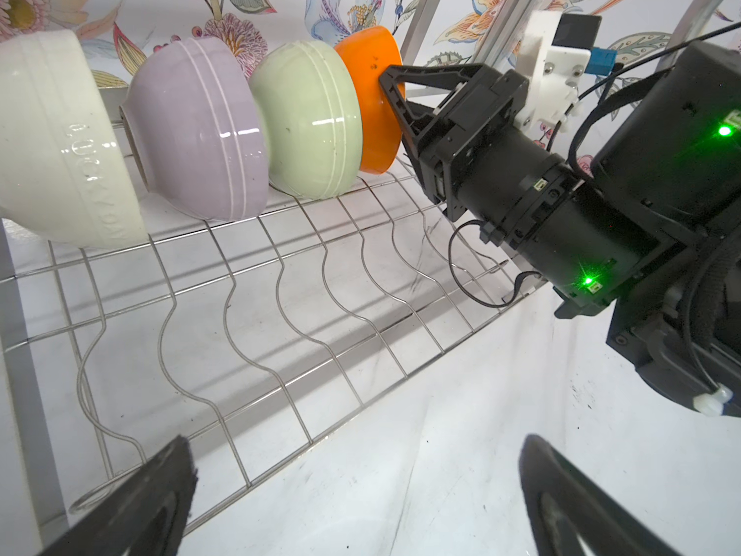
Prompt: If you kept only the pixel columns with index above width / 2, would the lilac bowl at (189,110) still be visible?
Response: no

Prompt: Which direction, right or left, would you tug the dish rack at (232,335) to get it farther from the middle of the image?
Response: left

